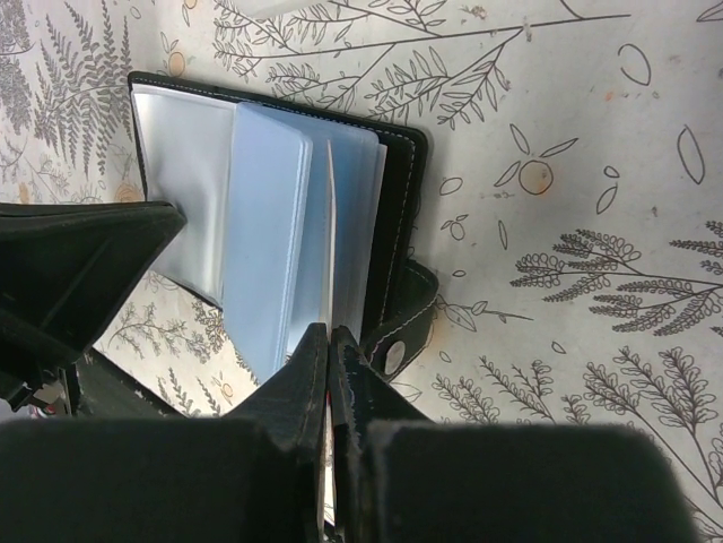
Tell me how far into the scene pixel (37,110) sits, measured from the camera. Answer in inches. 12.9
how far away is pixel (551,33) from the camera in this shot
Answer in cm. 12.6
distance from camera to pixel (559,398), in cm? 14.5
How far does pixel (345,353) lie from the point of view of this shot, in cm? 11.7
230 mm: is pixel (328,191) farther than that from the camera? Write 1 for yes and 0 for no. 0
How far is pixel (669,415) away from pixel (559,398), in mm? 27
